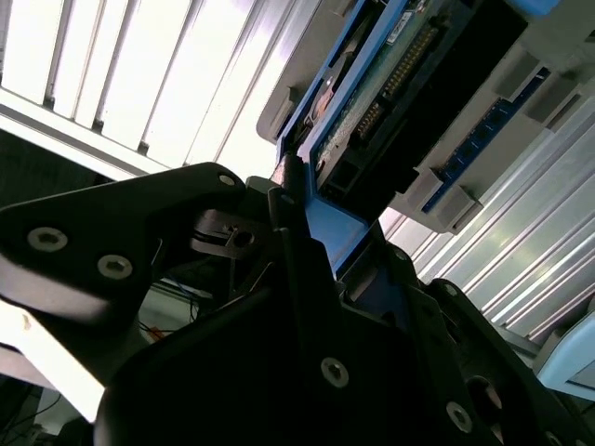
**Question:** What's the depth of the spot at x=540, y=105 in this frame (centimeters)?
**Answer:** Around 28.3 cm.

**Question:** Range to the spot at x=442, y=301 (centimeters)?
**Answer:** Its depth is about 11.7 cm.

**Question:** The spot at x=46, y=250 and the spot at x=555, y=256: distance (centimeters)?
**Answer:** About 44.3 cm apart.

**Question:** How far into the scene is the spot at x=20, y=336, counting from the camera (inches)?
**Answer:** It's 2.7 in away.

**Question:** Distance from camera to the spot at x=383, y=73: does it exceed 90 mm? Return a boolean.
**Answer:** True

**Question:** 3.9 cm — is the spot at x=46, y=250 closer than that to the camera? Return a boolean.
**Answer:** False

